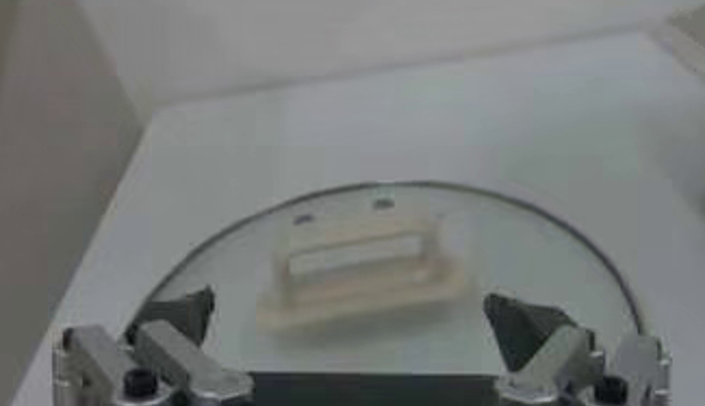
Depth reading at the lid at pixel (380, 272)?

37.4 centimeters.

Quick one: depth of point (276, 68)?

69.8 centimeters.

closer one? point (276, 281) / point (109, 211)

Point (276, 281).

